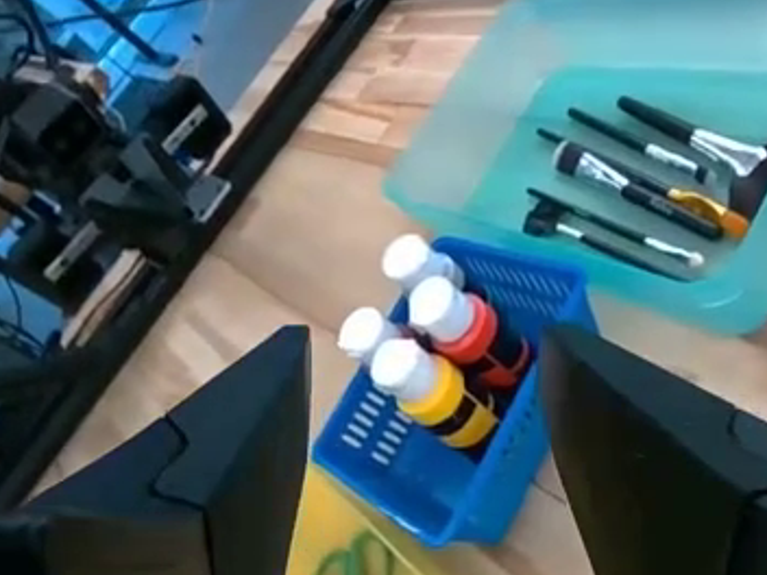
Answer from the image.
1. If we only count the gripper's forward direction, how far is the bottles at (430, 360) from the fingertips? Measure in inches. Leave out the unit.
8.2
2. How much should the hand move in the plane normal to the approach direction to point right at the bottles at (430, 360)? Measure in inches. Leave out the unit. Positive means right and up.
[0.7, -4.7]
